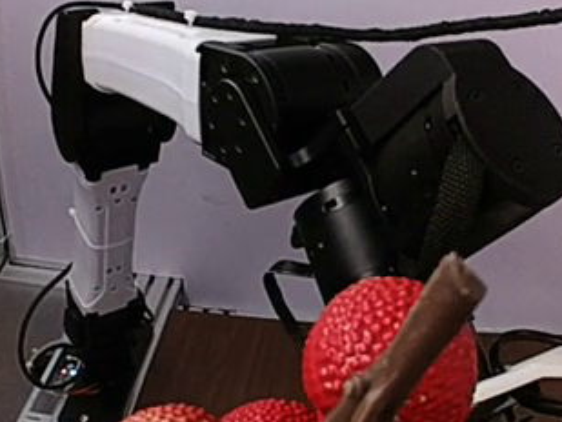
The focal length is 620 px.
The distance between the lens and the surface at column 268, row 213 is 85.1 centimeters.
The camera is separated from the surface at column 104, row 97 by 45.3 centimeters.
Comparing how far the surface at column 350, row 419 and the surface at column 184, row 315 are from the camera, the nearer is the surface at column 350, row 419.
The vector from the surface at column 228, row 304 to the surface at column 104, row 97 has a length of 53.2 centimeters.
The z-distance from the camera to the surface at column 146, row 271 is 93.1 centimeters.
